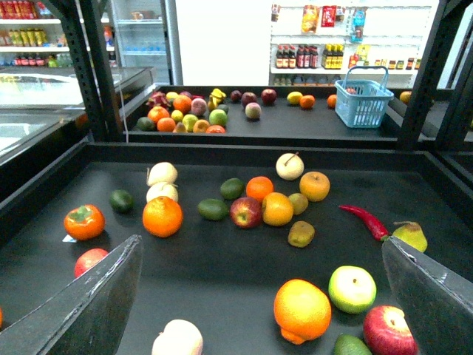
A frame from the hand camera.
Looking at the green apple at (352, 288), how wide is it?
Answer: 8.5 cm
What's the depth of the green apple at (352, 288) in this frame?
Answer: 52.9 cm
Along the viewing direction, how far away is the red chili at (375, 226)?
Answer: 71.9 cm
